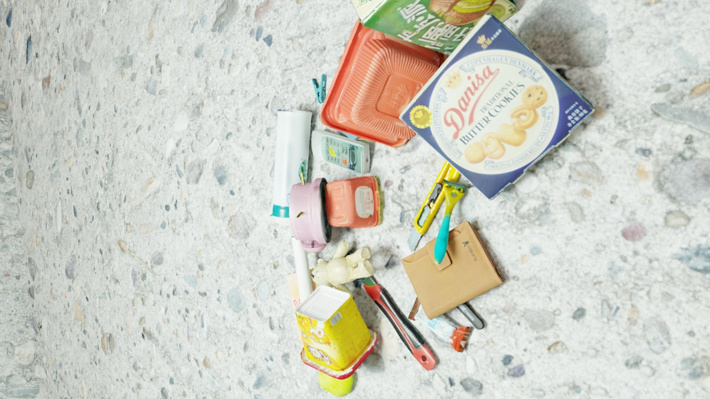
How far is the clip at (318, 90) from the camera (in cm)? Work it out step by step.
Edge pixels: (314, 78), (320, 103)
Physical size across the view ≈ 5.0 cm
Size in pixels = √((320 − 314)² + (103 − 78)²) = 26 px
Focal length ≈ 510 px
Distance = focal length × physical size / size in pixels = 510 × 5.0 / 26 = 98.1 cm
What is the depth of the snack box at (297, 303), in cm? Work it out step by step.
Edge pixels: (290, 274), (302, 346)
Physical size across the view ≈ 14.4 cm
Size in pixels = √((302 − 290)² + (346 − 274)²) = 73 px
Distance = focal length × physical size / size in pixels = 510 × 14.4 / 73 = 100.6 cm
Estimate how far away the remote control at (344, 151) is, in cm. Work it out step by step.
Edge pixels: (311, 142), (370, 160)
Physical size across the view ≈ 11.4 cm
Size in pixels = √((370 − 311)² + (160 − 142)²) = 62 px
Distance = focal length × physical size / size in pixels = 510 × 11.4 / 62 = 93.8 cm
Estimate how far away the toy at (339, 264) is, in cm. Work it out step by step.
Edge pixels: (311, 270), (374, 270)
Physical size across the view ≈ 11.1 cm
Size in pixels = 374 − 311 = 63 px
Distance = focal length × physical size / size in pixels = 510 × 11.1 / 63 = 89.9 cm
